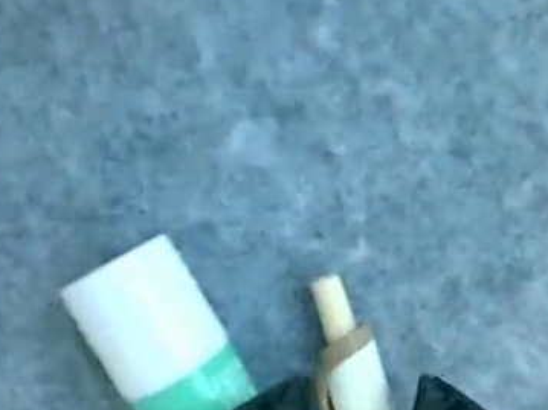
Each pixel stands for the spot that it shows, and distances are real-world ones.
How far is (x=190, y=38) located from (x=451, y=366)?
7.7cm

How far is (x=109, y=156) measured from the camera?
0.128 metres

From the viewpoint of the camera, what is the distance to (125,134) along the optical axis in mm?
128

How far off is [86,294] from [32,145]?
0.032m

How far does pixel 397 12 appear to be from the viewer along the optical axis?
12.3 cm

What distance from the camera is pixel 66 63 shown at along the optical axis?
0.417ft

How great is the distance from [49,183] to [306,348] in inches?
2.16

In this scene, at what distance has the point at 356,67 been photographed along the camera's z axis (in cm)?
12.4

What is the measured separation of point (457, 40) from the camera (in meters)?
0.122

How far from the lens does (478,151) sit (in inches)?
4.87

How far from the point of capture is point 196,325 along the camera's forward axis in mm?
115

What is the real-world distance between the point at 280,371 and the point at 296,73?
0.181ft

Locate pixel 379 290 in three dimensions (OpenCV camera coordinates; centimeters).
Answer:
(2.0, 1.6, 12.7)

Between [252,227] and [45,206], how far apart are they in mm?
37

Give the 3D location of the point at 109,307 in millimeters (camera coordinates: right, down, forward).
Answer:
(-26, 16, 112)

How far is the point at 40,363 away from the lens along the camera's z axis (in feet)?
0.436

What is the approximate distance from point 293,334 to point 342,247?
1.9cm

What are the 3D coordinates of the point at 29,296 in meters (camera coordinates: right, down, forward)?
(-0.044, 0.017, 0.132)
